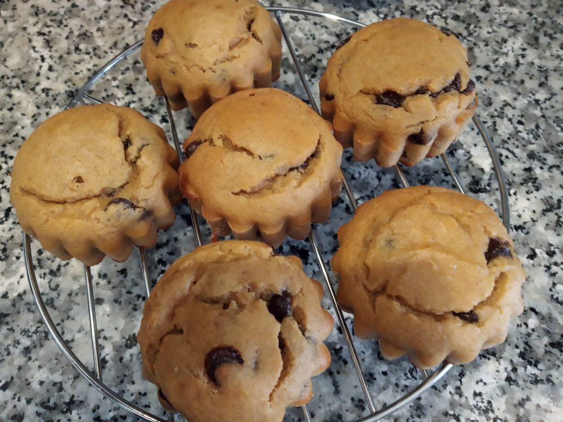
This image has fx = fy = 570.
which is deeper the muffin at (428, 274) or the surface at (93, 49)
The surface at (93, 49)
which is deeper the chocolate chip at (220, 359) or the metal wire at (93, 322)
The metal wire
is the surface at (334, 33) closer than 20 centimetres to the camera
Nope
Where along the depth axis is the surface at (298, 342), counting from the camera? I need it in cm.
20.5 centimetres
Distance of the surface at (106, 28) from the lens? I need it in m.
0.337 metres
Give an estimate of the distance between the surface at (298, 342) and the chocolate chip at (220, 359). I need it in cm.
2.9 centimetres
